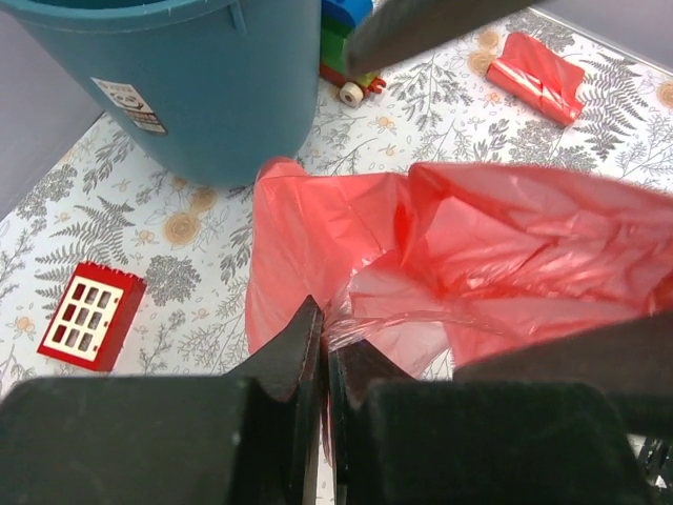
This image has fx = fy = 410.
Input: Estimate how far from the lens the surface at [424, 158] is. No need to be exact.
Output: Approximately 19 in.
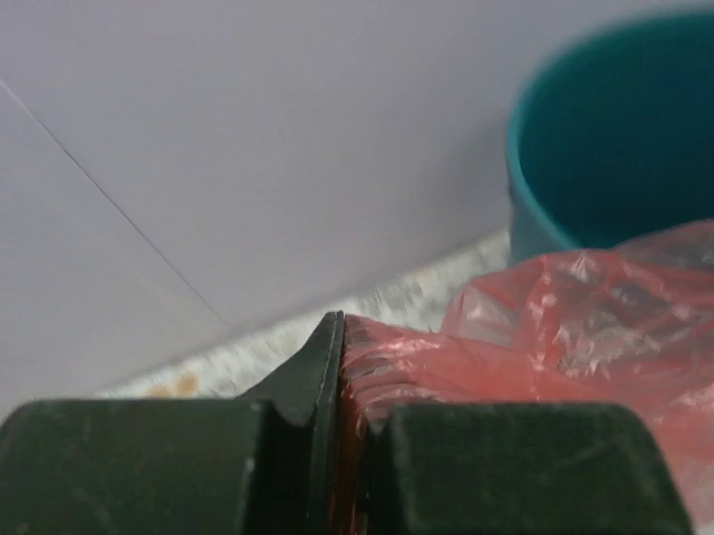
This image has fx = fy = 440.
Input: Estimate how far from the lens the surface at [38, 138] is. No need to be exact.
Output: Approximately 12 in.
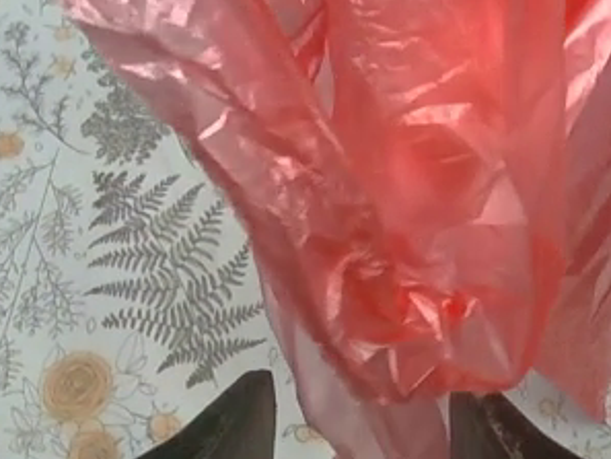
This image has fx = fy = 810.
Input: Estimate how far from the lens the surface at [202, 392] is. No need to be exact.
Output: Approximately 17 in.
